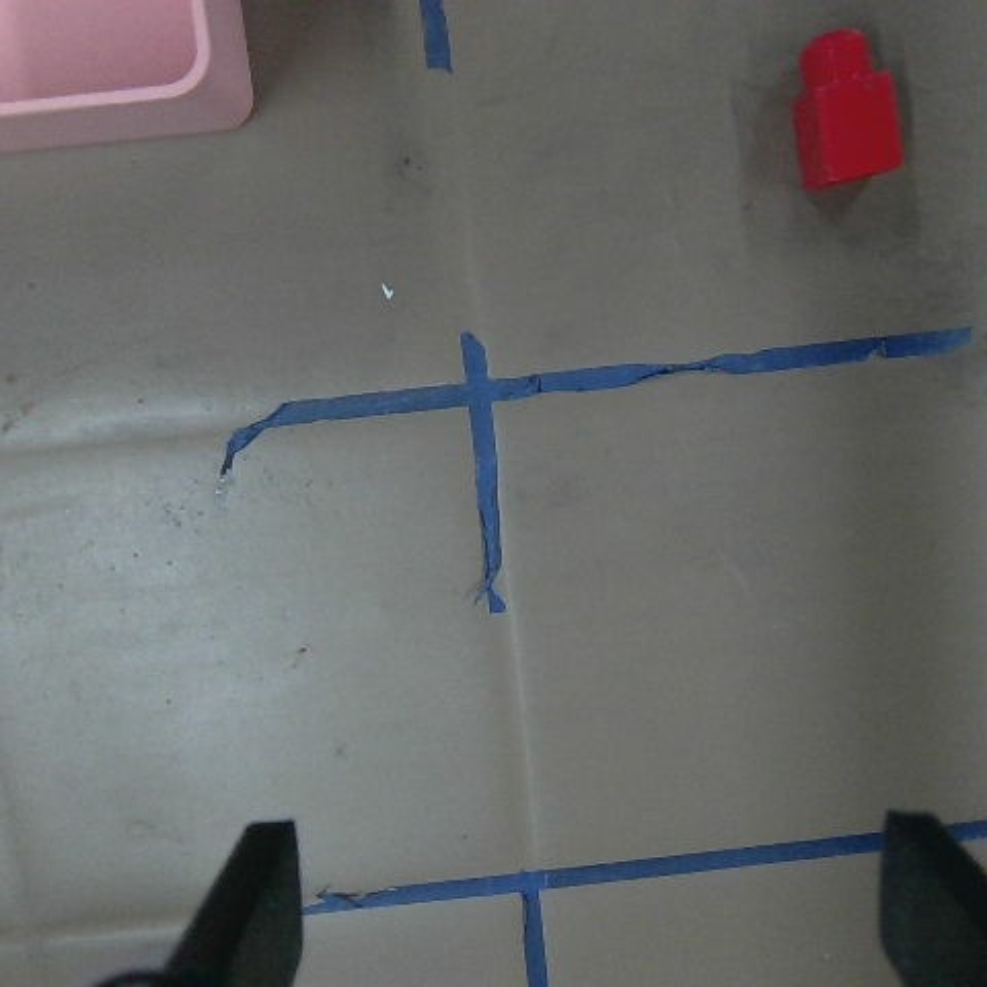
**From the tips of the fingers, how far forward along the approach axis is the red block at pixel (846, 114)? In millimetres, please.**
About 235 millimeters, forward only.

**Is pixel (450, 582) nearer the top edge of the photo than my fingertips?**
Yes.

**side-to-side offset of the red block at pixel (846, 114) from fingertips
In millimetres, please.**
For the red block at pixel (846, 114): 117 millimeters to the right.

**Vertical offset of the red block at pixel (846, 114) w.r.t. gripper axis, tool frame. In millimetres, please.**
181 millimeters up.

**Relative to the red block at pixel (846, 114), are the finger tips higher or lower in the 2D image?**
The finger tips are lower in the 2D image.

